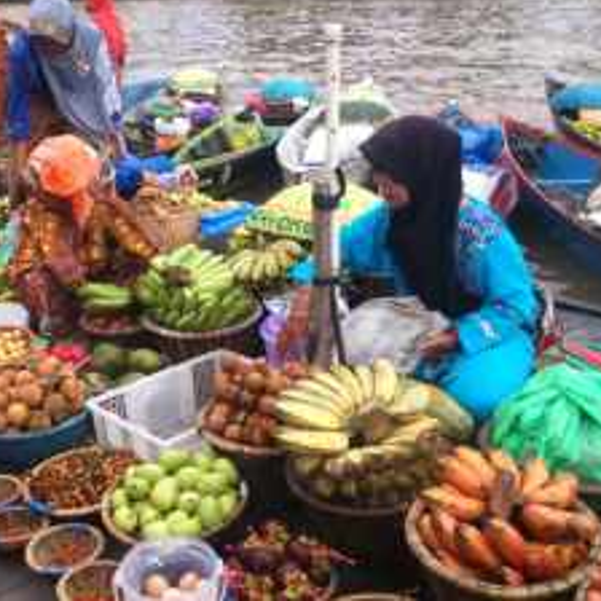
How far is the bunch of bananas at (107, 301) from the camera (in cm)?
386.7
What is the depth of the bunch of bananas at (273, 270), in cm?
398.6
